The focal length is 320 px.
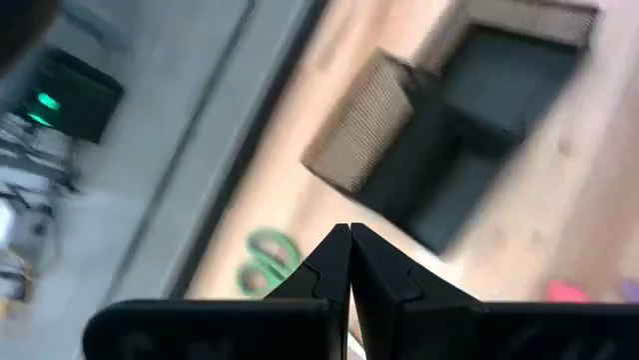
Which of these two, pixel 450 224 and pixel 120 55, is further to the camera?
pixel 120 55

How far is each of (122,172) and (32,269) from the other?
38.38 inches

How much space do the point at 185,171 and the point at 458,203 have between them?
1708 mm

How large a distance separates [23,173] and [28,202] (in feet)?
0.664

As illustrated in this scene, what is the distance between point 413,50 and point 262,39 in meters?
1.625

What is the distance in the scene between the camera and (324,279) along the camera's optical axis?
0.067m

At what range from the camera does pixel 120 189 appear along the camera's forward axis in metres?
1.987

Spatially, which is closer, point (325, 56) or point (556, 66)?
point (556, 66)

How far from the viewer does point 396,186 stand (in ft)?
1.004

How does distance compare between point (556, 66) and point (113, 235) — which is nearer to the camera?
point (556, 66)

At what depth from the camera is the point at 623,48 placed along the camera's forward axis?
0.254 metres

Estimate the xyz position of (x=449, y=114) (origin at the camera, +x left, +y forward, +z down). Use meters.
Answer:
(-0.119, 0.299, -0.063)

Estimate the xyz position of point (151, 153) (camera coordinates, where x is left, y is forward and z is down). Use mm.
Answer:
(1028, 1939, -177)

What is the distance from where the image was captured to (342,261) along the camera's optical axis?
0.251 ft

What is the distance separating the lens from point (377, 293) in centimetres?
7.2

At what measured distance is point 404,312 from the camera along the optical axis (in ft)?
0.187

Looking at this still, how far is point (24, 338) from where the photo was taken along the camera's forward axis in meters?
2.053

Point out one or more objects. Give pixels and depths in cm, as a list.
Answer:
- green-handled scissors (266, 262): 35.5 cm
